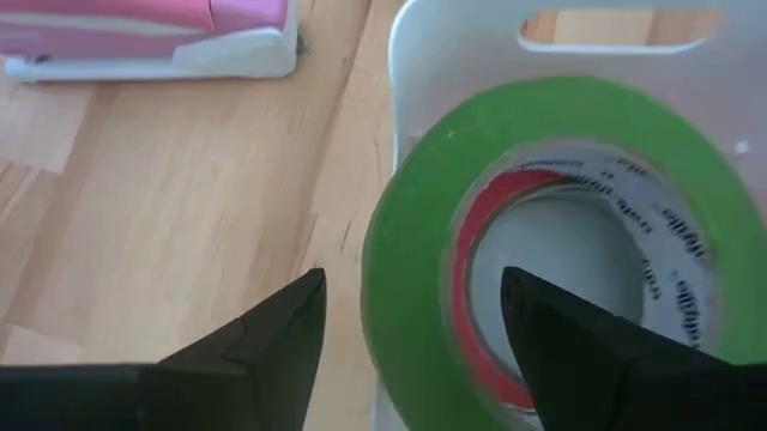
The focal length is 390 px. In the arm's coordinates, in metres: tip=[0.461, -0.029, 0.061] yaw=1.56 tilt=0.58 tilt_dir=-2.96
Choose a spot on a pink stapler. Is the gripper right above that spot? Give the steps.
Pink stapler: at (70, 40)
Spot straight below the gripper: (418, 283)
Gap right in the picture ≈ -0.157 m
Gap up in the picture ≈ 0.111 m
Picture right, in the arm's axes = (cos(yaw), sin(yaw)) = (cos(1.56), sin(1.56)) = (0.011, 1.000)
Picture up, in the arm's axes = (-sin(yaw), cos(yaw)) = (-1.000, 0.011)
Move = gap right * picture right + gap up * picture up = -0.157 * (0.011, 1.000) + 0.111 * (-1.000, 0.011) = (-0.113, -0.156) m
Target = tip + move = (0.461, -0.029) + (-0.113, -0.156) = (0.348, -0.185) m
Length of the move = sqrt((-0.113)^2 + (-0.156)^2) = 0.193 m
Lined up (within 0.02 m)? 0.193 >= 0.02, so no
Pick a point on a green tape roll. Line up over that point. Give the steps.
Green tape roll: at (529, 111)
Spot straight below the gripper: (418, 283)
Gap right in the picture ≈ 0.032 m
Gap up in the picture ≈ 0.047 m
Picture right, in the arm's axes = (cos(yaw), sin(yaw)) = (cos(1.56), sin(1.56)) = (0.011, 1.000)
Picture up, in the arm's axes = (-sin(yaw), cos(yaw)) = (-1.000, 0.011)
Move = gap right * picture right + gap up * picture up = 0.032 * (0.011, 1.000) + 0.047 * (-1.000, 0.011) = (-0.047, 0.033) m
Target = tip + move = (0.461, -0.029) + (-0.047, 0.033) = (0.414, 0.004) m
Length of the move = sqrt((-0.047)^2 + 0.033^2) = 0.057 m
Already lined up (within 0.02 m)? 0.057 >= 0.02, so no
